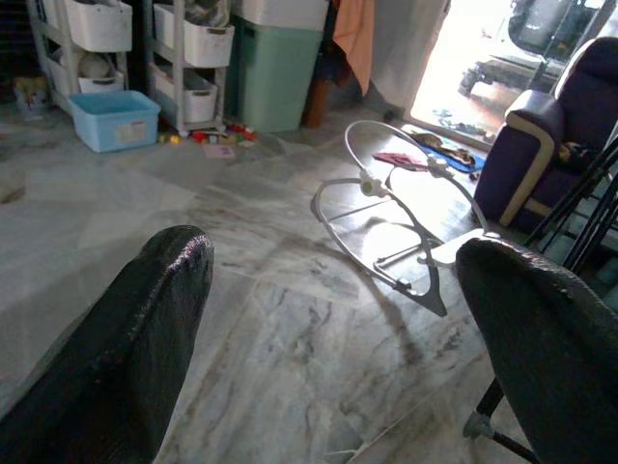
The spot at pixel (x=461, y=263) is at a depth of ten centimetres.
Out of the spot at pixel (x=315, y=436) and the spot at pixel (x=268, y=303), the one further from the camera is the spot at pixel (x=268, y=303).
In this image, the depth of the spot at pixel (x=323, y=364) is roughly ninety-eight centimetres.
